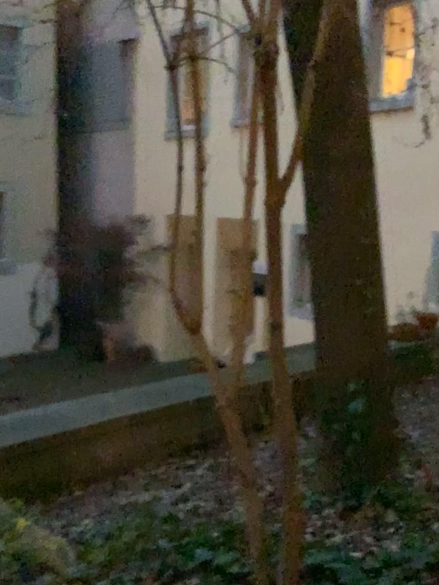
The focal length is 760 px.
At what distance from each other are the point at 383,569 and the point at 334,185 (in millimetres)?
1632

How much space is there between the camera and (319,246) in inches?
137

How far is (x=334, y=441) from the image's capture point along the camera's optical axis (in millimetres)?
3545

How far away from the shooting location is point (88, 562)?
3049 millimetres

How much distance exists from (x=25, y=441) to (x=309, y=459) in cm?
154

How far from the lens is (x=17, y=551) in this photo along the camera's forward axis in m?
3.16

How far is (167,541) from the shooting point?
10.5 feet

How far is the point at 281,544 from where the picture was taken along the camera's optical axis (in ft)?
8.59

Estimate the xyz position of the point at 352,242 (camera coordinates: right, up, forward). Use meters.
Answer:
(0.60, 0.23, 3.48)

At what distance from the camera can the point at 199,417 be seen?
476 centimetres

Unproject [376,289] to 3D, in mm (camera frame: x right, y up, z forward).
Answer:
(726, 16, 3517)

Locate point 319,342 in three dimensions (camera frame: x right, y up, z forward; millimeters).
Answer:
(468, -232, 3541)

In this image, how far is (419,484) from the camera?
316cm

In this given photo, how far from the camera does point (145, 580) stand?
2846mm
